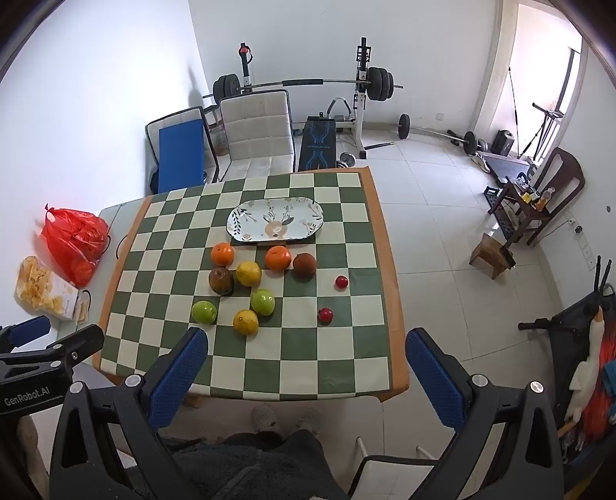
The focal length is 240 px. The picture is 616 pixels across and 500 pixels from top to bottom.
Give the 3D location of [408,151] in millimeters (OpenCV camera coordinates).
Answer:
(1041, -1115, 2067)

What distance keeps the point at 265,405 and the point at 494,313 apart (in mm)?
1505

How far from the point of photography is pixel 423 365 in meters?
0.09

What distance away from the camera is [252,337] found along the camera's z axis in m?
0.51

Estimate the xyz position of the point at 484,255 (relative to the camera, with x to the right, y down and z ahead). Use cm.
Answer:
(117.2, -3.9, 124.4)

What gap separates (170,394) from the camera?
72 millimetres

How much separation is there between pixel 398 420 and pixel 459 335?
609 mm

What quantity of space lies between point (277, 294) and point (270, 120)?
1.07 m

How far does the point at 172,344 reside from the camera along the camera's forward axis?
503mm

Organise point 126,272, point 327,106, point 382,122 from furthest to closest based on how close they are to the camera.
point 382,122, point 327,106, point 126,272

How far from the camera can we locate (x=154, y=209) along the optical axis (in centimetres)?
75.5

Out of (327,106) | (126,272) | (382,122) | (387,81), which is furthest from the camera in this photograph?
(382,122)

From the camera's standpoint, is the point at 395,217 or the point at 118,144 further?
the point at 395,217

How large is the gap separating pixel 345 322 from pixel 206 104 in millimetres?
2428

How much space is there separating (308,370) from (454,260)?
1.40m

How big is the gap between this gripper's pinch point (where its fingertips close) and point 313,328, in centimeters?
40.5

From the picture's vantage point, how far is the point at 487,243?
1212mm

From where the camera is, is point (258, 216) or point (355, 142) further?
point (355, 142)

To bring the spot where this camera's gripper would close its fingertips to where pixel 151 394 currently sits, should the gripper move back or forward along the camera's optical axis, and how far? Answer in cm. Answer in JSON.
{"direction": "back", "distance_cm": 6.8}

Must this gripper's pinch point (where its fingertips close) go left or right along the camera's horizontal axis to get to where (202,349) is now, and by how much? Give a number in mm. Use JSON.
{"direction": "left", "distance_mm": 52}

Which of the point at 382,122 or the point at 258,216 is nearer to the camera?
the point at 258,216

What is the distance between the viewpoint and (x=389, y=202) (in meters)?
1.69

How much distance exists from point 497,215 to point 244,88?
8.156ft

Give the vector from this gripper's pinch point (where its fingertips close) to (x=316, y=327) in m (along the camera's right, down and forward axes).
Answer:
(0.022, 0.113, 0.389)

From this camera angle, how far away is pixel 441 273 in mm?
1362

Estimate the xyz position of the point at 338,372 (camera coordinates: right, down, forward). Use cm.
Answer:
(6.8, 23.7, 46.4)

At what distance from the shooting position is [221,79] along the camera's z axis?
1.44m
